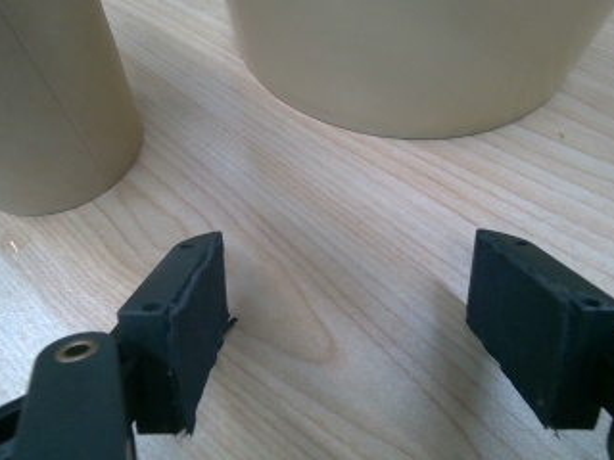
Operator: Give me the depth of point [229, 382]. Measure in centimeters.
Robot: Approximately 9.9 cm
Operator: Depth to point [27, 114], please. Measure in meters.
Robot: Approximately 0.094 m
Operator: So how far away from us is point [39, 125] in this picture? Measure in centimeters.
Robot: Approximately 9.8 cm
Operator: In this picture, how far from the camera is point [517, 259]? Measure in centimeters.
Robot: Approximately 7.5 cm
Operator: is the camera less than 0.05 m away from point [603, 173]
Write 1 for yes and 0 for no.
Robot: 0
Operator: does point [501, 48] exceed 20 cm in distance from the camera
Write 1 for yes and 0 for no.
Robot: 0
